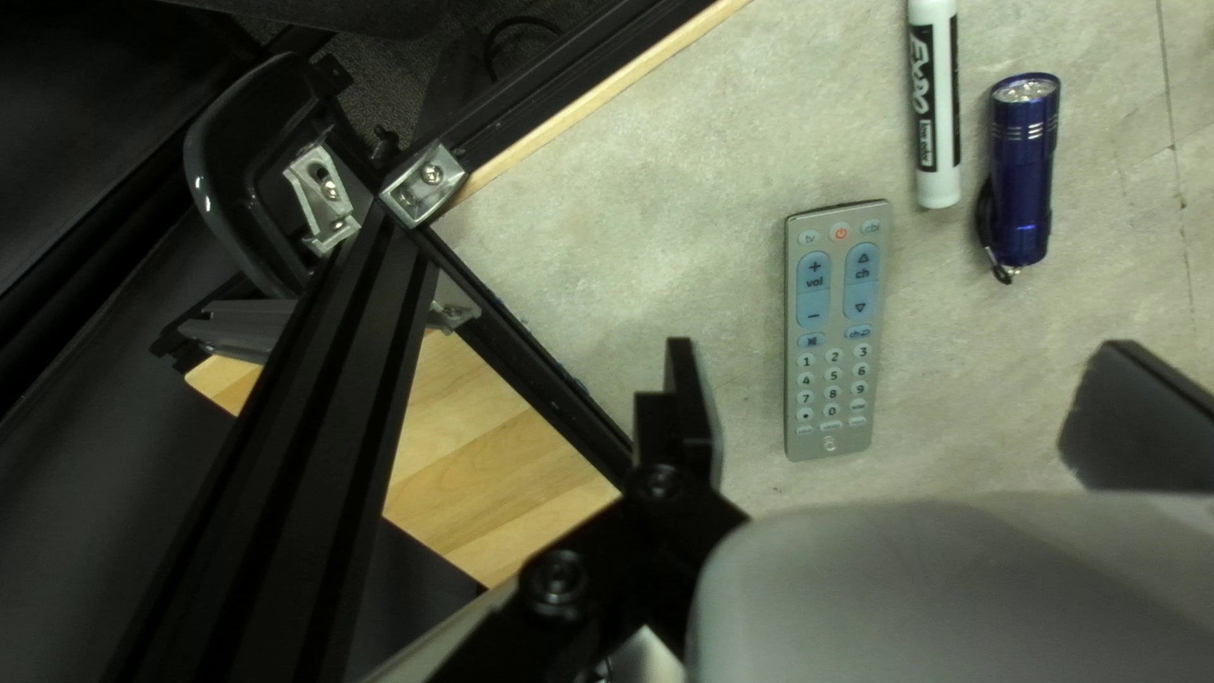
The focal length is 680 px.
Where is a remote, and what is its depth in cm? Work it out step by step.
Pixel: (834, 331)
Edge pixels: (784, 330), (880, 331)
Size in the image = sqrt((880 - 784)**2 + (331 - 330)**2) = 96 px
Physical size ~ 4.8 cm
Depth = focal length * physical size / size in the image = 680 * 4.8 / 96 = 34.0 cm
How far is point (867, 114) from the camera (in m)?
0.295
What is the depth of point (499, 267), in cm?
32.2
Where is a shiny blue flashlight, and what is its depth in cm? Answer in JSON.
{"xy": [1023, 176], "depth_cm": 29.6}
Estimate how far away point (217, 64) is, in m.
0.957
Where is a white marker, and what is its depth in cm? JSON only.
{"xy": [937, 113], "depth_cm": 27.9}
